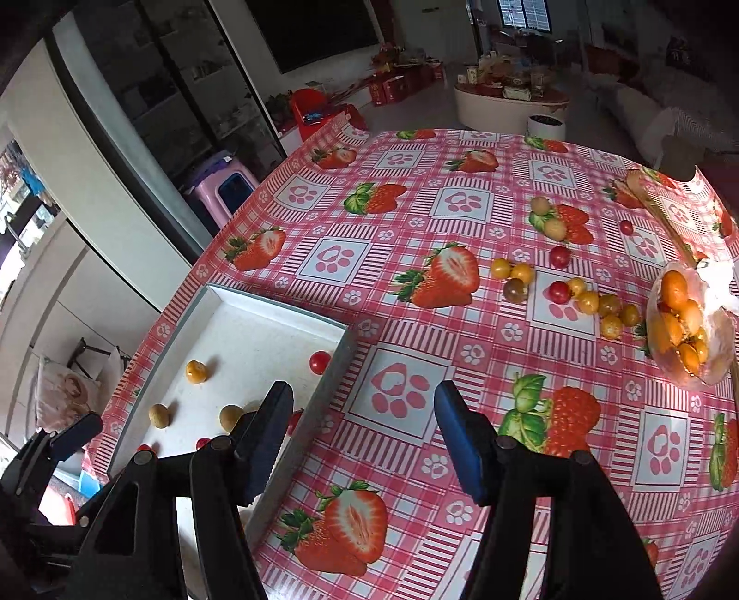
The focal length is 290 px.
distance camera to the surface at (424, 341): 9.3 inches
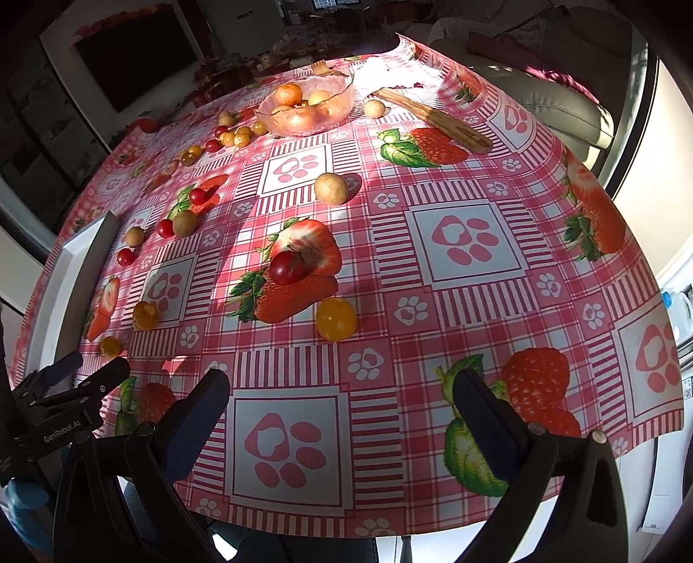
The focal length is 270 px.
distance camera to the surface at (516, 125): 7.2 inches
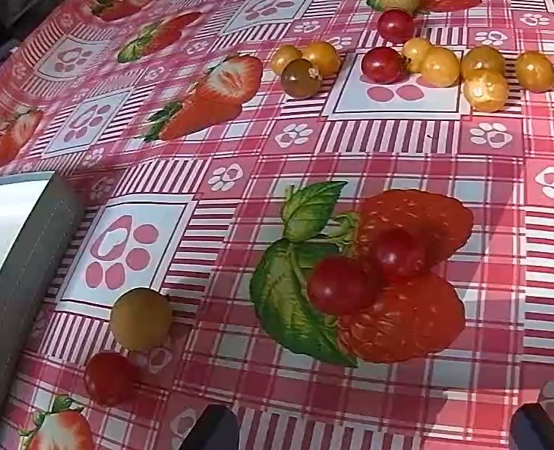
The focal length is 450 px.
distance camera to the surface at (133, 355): 7.3 inches
